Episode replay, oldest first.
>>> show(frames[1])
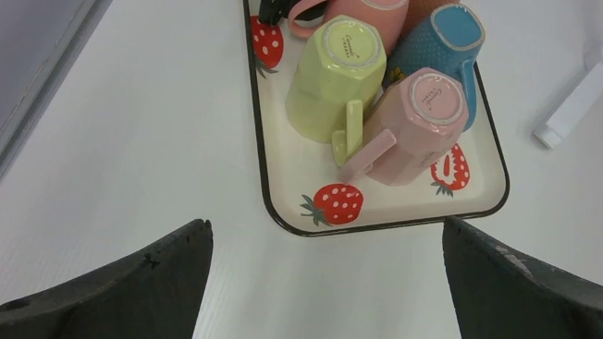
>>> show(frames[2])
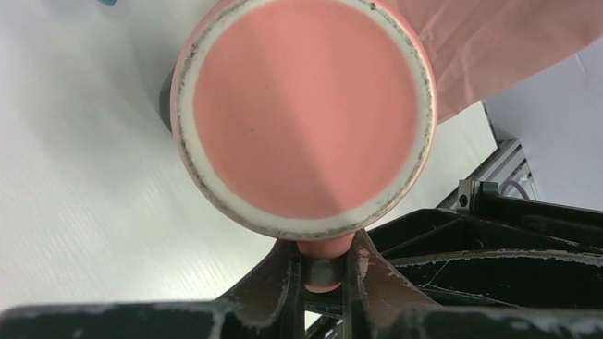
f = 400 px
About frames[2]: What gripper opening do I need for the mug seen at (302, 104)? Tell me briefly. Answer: 58 millimetres or so.
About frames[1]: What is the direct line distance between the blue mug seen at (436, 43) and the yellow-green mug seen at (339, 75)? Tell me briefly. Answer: I'd say 106 millimetres.
